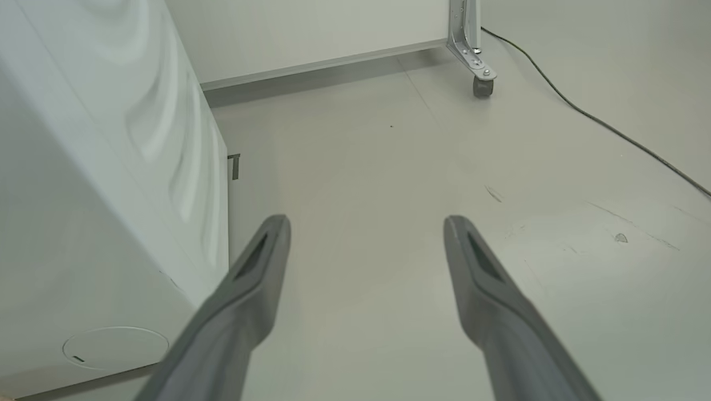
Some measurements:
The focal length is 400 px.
the point at <355, 357> depth from viewpoint	54 centimeters.
the point at <422, 21> vs the point at <31, 367> closest	The point at <31, 367>.
depth at the point at <176, 48>	66 centimeters.
front-most of the point at <560, 172>, the point at <378, 68>	The point at <560, 172>.
the point at <572, 149> range from camera	81 centimeters.
line length the point at <355, 357> to the point at <572, 149>	61 centimeters.
true distance the point at <560, 172> to the point at <378, 68>	58 centimeters.
